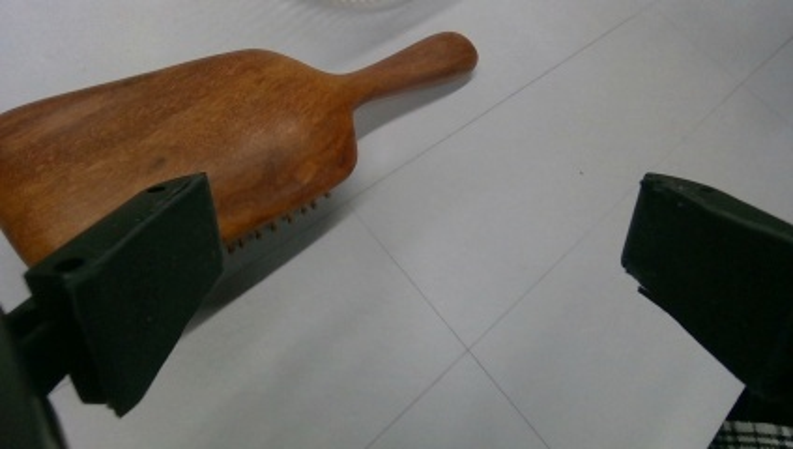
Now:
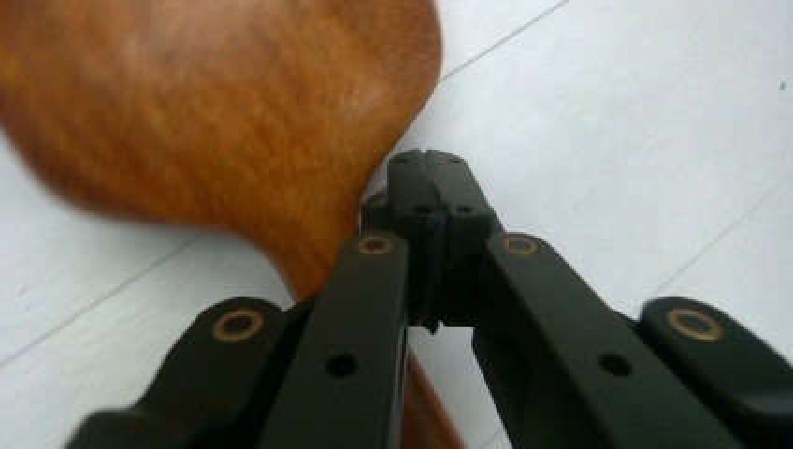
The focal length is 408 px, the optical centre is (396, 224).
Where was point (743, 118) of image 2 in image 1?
[562, 192]
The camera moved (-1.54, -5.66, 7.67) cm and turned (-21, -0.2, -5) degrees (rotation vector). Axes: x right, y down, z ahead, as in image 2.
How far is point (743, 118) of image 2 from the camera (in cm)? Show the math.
Same point in image 1: (562, 192)
Lens distortion: small
Corrected for the turn = (562, 192) rotated by (21, 0.2, 5) degrees = (589, 47)
Disparity in x = 589 - 743 = -154 px
Pixels from centre = 589 - 396 = 193 px
Depth = (focal length * move right - pixels from centre * move ahead) / disparity = (408 * (-1.54) - 193 * 7.67) / (-154) = (-628.32 - 1480.31) / (-154) = -2108.63 / (-154) = 13.7 cm
